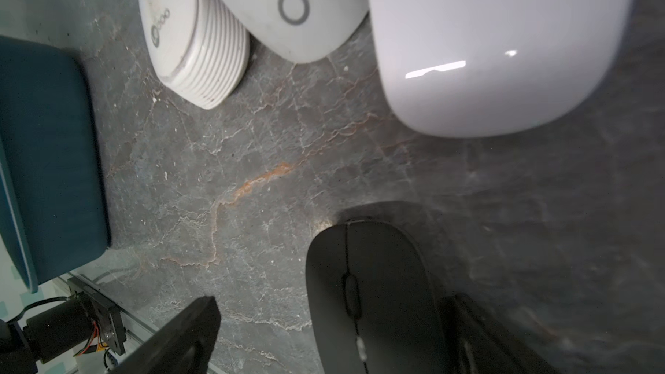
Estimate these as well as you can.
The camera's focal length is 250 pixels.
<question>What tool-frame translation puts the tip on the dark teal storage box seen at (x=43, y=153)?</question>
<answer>left: 27.8 centimetres, up: 0.1 centimetres and forward: 15.3 centimetres</answer>
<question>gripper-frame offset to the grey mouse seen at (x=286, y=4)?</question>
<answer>left: 1.8 centimetres, up: 10.0 centimetres and forward: 4.2 centimetres</answer>
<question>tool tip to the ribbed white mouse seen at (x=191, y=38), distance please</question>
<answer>12.8 centimetres</answer>
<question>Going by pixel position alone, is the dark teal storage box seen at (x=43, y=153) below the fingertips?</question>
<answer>nope</answer>
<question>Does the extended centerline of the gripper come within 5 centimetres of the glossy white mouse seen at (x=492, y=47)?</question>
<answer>nope</answer>
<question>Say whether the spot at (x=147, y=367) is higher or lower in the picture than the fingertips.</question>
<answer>lower</answer>
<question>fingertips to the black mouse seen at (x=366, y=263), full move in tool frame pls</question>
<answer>right: 1.3 centimetres, up: 1.7 centimetres and forward: 0.9 centimetres</answer>
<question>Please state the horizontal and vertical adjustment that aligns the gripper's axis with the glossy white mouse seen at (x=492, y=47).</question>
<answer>right: 4.1 centimetres and up: 8.7 centimetres</answer>
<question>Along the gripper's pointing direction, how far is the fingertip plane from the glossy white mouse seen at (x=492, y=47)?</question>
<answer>0.9 centimetres</answer>
